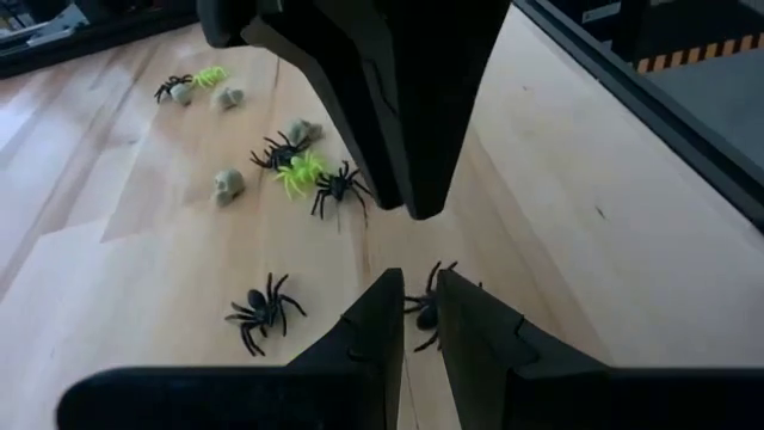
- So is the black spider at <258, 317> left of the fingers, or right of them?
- left
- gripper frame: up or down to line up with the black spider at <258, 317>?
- down
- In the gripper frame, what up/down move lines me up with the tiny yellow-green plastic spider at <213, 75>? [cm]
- up by 5.8 cm
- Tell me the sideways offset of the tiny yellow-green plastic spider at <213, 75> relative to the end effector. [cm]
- left by 14.3 cm
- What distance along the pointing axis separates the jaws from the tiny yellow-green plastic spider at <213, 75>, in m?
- around 0.216 m
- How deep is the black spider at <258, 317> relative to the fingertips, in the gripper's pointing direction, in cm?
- around 2.8 cm
